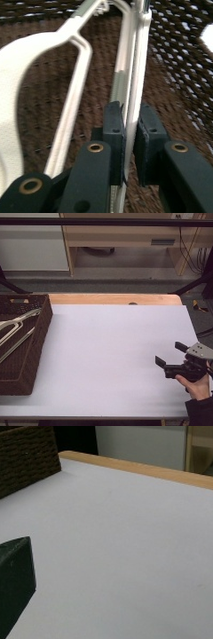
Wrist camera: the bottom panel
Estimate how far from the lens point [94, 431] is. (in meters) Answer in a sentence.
Relative to the camera, point [94, 431] sits at a depth of 1.702 meters.
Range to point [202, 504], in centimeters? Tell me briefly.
From the lens, point [202, 504] is about 38.1 centimeters away.
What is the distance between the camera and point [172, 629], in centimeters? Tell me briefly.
The depth of point [172, 629] is 22.0 centimeters.
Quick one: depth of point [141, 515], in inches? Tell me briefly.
The z-distance from the camera to point [141, 515] is 15.0 inches.
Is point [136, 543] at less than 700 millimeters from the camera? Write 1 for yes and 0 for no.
1
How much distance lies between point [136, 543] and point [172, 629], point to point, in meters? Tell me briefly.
From point [136, 543] to point [172, 629] it is 0.136 meters.
